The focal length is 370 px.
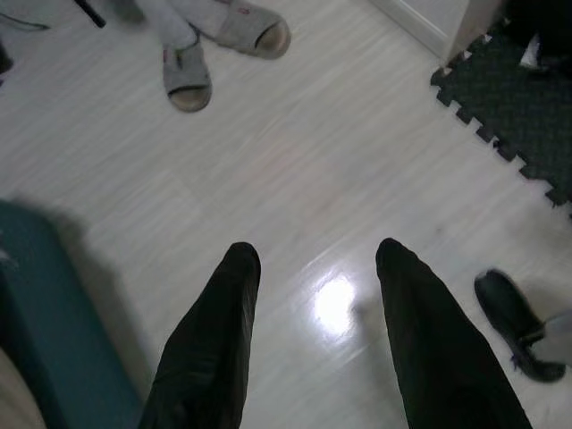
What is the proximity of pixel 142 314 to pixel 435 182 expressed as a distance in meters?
0.63

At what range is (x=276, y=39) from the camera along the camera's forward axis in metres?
0.81

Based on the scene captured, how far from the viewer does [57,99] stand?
0.91 metres

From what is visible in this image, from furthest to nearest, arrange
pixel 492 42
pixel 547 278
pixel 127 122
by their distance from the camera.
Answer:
pixel 127 122 > pixel 492 42 > pixel 547 278

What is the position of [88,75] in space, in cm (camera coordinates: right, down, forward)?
(-48.9, -35.2, 90.9)

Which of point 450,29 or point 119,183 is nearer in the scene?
point 450,29

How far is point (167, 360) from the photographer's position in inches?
2.48

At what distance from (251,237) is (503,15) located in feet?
2.15

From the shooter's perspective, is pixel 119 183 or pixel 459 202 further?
pixel 119 183

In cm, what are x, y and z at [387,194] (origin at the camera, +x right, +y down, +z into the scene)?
(19.2, -4.2, 69.4)

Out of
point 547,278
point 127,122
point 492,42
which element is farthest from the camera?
point 127,122

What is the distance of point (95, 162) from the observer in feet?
2.80

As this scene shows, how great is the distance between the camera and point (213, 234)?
73.6 centimetres

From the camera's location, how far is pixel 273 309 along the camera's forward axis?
666 millimetres

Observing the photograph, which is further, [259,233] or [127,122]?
[127,122]

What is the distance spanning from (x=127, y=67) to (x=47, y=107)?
0.22m

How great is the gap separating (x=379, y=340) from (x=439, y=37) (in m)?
0.58

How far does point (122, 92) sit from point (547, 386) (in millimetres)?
1022

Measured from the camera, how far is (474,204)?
65.7 cm

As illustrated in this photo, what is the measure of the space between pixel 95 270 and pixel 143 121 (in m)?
0.35

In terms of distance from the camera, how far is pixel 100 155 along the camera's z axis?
2.802 feet

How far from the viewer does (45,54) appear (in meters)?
0.95

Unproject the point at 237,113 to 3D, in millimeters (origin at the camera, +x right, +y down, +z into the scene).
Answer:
(-107, -228, 807)
